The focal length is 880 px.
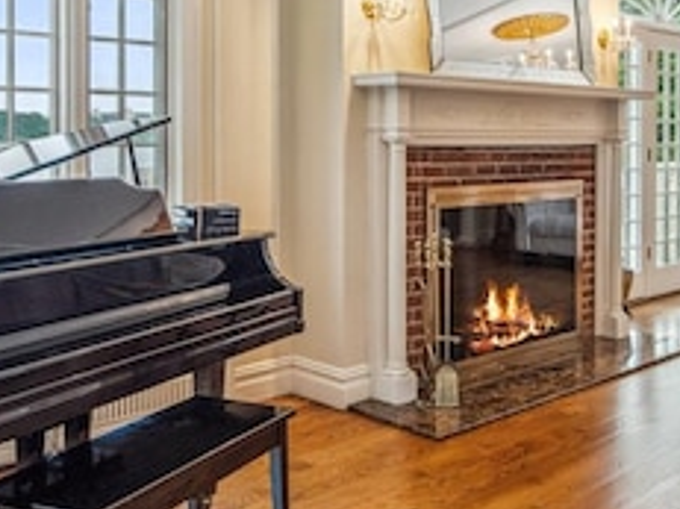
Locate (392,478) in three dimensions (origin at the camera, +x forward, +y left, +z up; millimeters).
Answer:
(3450, -221, -826)

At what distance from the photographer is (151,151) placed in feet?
13.5

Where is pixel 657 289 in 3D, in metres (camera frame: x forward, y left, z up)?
(6.81, -2.54, -0.28)

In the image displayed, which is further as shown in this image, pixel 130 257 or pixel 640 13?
pixel 640 13

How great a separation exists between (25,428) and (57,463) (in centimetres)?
25

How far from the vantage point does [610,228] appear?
17.3 feet

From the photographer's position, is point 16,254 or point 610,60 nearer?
point 16,254

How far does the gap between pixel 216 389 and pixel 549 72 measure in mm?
2825

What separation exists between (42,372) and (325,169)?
229 cm

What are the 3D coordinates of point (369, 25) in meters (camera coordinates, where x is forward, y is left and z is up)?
(4.20, -0.15, 1.12)

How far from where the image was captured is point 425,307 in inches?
177

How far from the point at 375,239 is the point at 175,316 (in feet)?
5.92

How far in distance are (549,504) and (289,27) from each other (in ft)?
8.43

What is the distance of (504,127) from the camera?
4630mm

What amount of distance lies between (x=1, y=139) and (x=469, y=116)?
7.02 ft

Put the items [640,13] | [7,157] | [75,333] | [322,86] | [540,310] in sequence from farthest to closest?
[640,13], [540,310], [322,86], [7,157], [75,333]

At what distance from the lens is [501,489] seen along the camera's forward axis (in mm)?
3275

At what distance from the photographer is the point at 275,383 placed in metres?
4.60

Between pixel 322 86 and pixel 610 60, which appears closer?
pixel 322 86

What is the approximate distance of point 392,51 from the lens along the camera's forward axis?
4.31 m

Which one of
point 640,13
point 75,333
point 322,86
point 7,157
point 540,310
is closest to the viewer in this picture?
point 75,333

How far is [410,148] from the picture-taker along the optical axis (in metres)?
4.28

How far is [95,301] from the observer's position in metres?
2.55
